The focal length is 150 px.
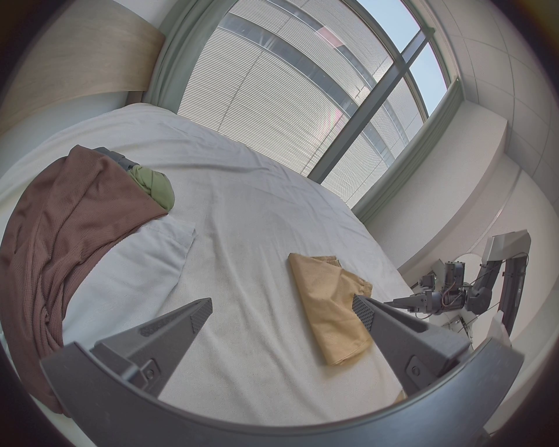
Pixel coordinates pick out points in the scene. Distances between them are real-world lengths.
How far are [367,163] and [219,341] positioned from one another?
1.854m

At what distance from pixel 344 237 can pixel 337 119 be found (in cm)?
113.3

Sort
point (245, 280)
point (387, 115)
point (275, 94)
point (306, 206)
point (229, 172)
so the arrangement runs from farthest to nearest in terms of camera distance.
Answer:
point (387, 115) → point (275, 94) → point (306, 206) → point (229, 172) → point (245, 280)

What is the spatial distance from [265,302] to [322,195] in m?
1.015

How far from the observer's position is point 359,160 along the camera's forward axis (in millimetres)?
1398

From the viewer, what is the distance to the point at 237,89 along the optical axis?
835 mm

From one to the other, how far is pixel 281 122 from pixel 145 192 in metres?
1.185

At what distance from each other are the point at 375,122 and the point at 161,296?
183.4cm

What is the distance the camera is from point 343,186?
5.208 feet

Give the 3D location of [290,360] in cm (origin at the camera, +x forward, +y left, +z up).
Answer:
(19.0, -1.9, -21.8)

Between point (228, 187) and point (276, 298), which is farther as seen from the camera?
point (228, 187)

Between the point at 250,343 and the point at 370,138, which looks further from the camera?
the point at 370,138

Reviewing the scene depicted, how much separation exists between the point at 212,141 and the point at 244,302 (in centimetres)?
78.5

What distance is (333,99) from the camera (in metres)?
1.024

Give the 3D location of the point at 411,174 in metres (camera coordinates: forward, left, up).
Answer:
(1.463, -1.686, 0.630)

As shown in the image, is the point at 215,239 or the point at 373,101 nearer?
the point at 215,239

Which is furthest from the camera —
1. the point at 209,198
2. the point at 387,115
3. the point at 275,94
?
the point at 387,115

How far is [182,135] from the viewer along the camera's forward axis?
1.778 ft

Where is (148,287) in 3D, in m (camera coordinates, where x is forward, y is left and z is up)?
(0.145, 0.165, -0.080)

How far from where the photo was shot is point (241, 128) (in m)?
1.033

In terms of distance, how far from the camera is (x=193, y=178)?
383 millimetres

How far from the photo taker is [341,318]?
247 millimetres

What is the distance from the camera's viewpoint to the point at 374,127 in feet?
3.856
